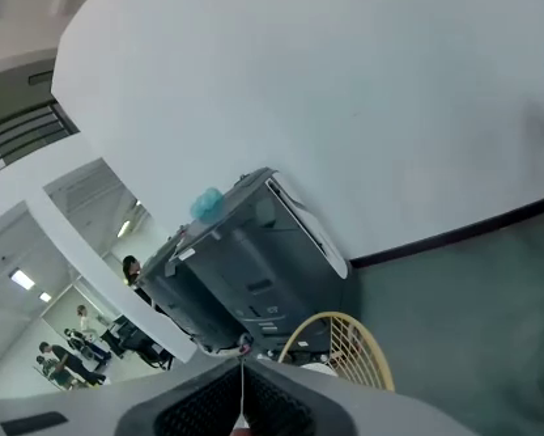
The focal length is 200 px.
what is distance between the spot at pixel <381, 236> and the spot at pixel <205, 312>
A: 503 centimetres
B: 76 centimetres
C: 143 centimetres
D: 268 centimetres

C

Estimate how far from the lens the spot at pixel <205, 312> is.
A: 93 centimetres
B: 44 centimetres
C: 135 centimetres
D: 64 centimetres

C

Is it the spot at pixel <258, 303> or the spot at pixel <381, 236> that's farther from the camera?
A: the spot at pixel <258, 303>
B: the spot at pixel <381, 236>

B

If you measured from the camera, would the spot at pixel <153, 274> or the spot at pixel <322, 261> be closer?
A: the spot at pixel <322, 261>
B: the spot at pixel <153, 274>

A

